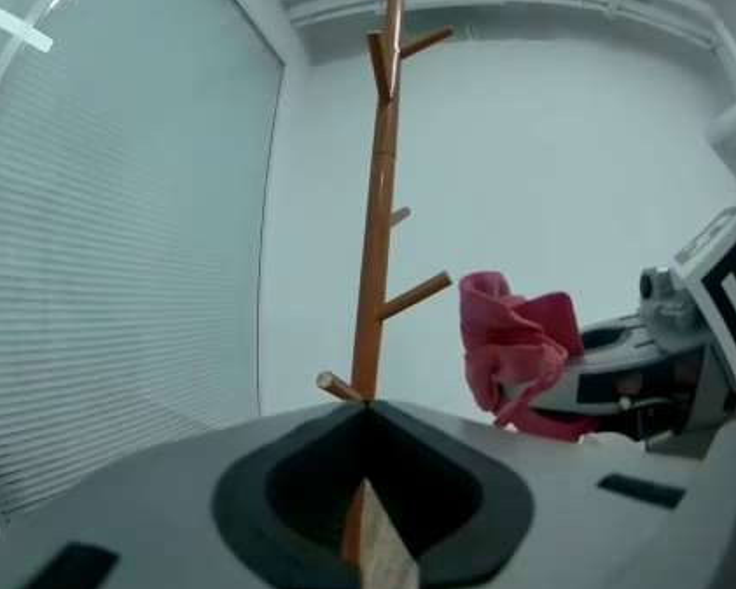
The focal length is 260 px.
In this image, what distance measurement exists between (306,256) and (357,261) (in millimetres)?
248

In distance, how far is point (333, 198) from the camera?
46.10 inches

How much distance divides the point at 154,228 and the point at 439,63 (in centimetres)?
142.1

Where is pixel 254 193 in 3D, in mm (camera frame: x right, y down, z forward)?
(-478, -423, 1002)

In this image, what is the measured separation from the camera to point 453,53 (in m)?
0.990

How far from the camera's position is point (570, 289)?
3.100 ft

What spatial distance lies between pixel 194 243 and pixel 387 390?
96.0 centimetres

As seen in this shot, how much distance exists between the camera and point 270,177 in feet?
3.509

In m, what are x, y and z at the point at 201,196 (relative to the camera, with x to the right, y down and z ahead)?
(-0.554, -0.321, 0.752)

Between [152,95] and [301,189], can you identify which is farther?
[301,189]

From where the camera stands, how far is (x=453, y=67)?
998 millimetres

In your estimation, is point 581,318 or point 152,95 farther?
point 581,318

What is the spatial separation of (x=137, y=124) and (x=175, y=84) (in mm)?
213

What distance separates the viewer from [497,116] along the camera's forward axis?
97.2 cm

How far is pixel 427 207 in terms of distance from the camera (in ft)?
3.524

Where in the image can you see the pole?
(378,215)

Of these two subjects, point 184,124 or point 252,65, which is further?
point 252,65

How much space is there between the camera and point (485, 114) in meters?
0.984
